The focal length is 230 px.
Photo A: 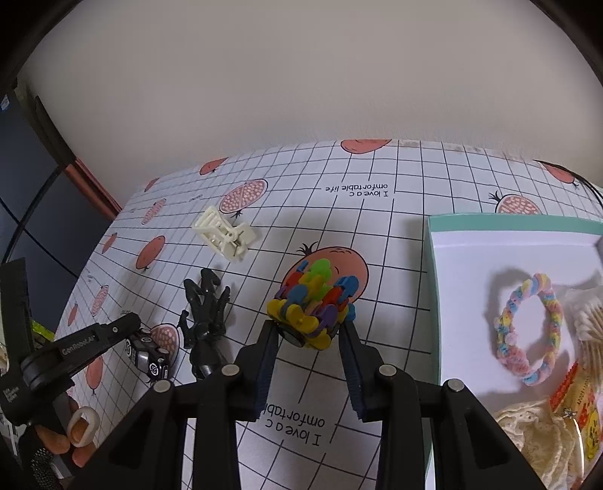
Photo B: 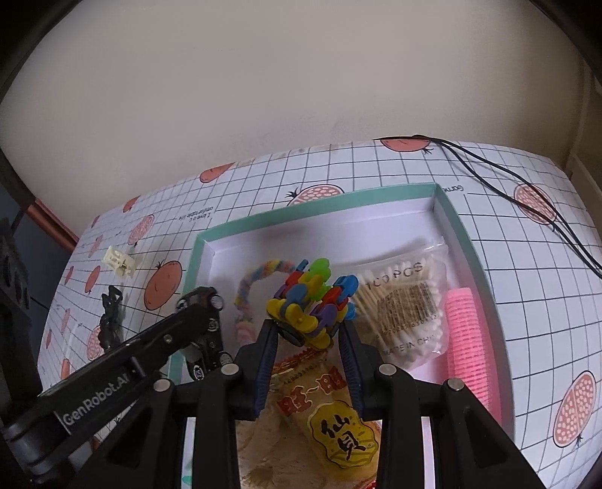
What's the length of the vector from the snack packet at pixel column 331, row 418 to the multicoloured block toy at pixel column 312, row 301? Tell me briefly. About 0.064 metres, straight-line.
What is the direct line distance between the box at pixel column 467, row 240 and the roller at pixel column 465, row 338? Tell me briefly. Roughly 0.068 metres.
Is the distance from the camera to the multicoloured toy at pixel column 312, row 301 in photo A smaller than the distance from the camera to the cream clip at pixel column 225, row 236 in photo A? Yep
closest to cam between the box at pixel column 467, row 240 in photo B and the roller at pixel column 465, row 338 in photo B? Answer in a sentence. It's the roller.
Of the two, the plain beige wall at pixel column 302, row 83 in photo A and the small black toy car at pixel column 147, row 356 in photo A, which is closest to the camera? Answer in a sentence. The small black toy car is nearer.
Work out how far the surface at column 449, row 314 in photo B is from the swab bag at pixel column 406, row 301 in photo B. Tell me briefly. Best guess: 0.031 metres.
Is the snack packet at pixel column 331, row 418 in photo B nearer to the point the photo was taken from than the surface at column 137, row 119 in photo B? Yep
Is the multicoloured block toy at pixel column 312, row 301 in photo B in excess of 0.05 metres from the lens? Yep
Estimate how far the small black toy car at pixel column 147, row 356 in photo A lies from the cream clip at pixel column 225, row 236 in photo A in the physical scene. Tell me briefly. Around 0.127 metres.
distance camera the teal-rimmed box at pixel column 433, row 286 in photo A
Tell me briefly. Roughly 0.122 metres from the viewpoint.
